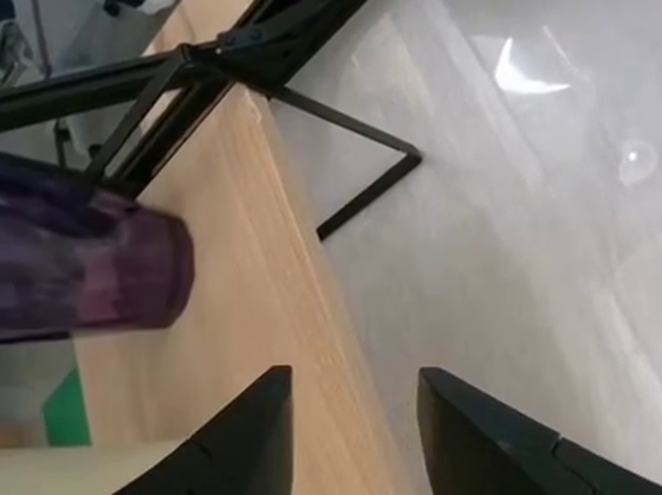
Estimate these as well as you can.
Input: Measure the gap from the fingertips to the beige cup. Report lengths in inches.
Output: 5.7 in
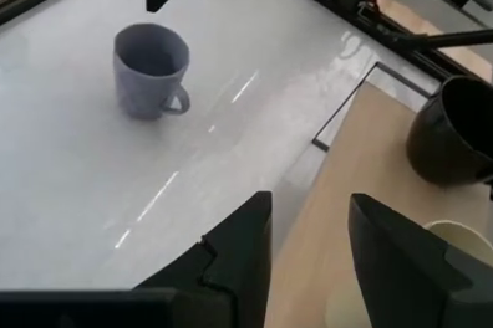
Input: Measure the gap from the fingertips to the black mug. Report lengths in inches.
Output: 13.0 in
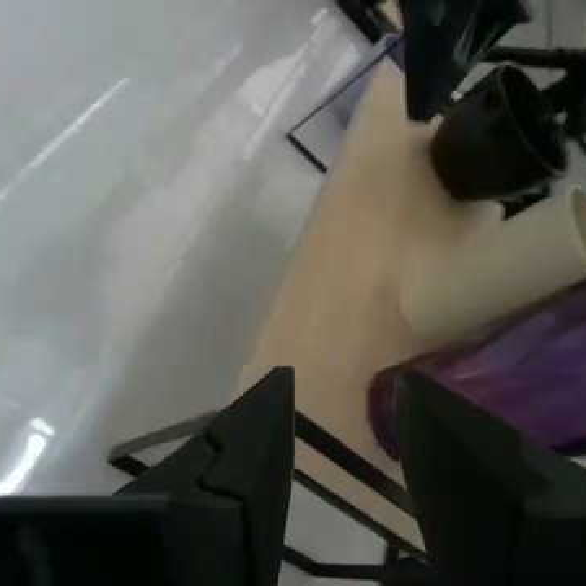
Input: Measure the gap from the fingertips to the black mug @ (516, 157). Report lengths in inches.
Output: 14.3 in
